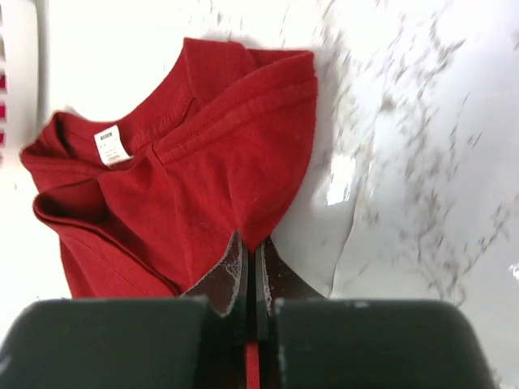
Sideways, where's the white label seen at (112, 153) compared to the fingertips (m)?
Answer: My estimate is 0.087 meters left.
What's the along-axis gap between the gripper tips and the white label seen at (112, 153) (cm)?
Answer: Around 6.6 centimeters to go.
